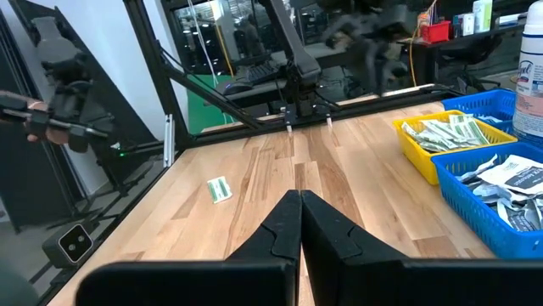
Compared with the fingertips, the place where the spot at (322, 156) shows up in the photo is higher.
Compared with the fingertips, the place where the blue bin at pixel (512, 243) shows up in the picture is lower.
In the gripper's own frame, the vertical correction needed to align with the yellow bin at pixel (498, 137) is 5.4 cm down.
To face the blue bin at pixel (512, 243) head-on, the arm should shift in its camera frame down.
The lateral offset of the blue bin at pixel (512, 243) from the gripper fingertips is 18.8 cm to the right.
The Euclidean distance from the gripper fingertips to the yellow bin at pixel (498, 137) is 39.3 cm.
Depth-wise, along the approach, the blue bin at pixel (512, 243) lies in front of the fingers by 9.3 cm.
